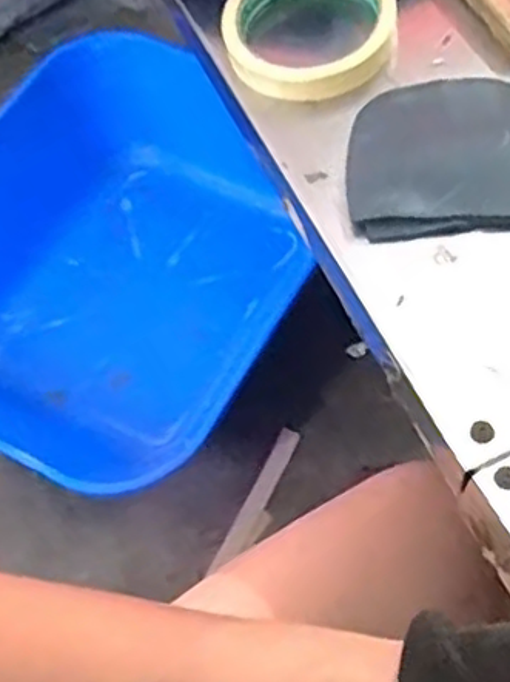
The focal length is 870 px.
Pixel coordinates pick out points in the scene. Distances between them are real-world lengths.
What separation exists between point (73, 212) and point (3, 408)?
0.312 meters

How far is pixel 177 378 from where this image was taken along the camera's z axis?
1245 mm

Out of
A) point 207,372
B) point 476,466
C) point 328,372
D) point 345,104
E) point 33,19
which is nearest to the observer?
point 476,466

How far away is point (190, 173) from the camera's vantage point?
1.356 meters

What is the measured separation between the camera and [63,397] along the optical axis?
1238 mm

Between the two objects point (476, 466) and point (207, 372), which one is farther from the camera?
point (207, 372)

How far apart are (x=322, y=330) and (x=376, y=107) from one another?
24.76 inches

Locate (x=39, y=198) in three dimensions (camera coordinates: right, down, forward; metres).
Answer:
(-0.309, -0.205, 1.304)

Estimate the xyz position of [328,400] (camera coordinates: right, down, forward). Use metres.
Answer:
(0.098, 0.078, 1.136)

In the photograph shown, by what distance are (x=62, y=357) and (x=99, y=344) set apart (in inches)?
2.15

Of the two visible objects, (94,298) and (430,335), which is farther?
(94,298)

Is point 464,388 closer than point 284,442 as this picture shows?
Yes

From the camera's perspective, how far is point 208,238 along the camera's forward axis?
1300 mm

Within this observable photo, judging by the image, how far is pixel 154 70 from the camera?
1.315 m

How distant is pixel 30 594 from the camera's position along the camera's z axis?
272 mm

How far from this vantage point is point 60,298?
1.303m

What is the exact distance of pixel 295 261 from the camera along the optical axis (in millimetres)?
1270

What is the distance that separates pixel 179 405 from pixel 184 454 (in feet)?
0.792

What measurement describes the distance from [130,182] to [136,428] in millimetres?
383

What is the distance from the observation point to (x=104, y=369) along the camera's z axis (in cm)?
126.0

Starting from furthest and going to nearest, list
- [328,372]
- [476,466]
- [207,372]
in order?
1. [207,372]
2. [328,372]
3. [476,466]

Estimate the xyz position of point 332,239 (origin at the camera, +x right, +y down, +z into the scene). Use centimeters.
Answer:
(3.8, -4.9, 42.6)

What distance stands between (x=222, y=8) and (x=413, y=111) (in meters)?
0.129
